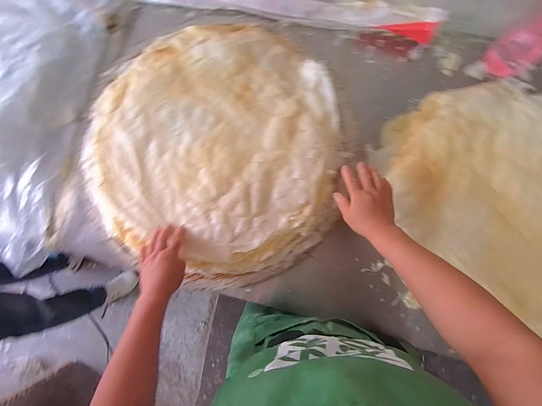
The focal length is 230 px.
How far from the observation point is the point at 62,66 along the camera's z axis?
645mm

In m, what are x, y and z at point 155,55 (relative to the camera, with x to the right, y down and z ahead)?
(-0.294, -0.374, 0.593)

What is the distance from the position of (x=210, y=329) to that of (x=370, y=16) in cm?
156.0

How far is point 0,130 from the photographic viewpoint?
0.597 m

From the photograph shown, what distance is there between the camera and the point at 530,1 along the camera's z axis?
49.6 centimetres

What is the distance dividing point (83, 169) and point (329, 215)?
63.1 cm

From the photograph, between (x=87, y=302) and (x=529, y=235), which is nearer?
(x=529, y=235)

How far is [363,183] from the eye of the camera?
47.2cm

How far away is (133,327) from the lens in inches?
15.52

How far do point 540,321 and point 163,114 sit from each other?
96.7 centimetres

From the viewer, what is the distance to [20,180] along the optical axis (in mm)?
612

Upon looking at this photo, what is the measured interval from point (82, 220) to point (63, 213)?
0.062 meters

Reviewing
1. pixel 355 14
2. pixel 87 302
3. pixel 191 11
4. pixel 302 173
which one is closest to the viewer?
pixel 302 173

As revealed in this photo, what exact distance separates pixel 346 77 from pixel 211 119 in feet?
1.234

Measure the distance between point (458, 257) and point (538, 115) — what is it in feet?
1.291

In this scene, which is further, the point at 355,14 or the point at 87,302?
the point at 87,302

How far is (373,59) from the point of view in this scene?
625mm

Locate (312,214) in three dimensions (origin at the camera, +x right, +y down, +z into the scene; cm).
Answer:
(9.6, 2.6, 54.1)

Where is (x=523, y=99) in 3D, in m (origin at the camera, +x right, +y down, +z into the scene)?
(0.623, -0.257, 0.577)

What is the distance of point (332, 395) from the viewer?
0.182m

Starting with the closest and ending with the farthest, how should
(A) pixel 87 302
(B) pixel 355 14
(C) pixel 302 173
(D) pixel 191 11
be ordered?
(C) pixel 302 173 < (B) pixel 355 14 < (D) pixel 191 11 < (A) pixel 87 302

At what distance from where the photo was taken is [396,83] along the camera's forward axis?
0.615 meters

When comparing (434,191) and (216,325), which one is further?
(216,325)
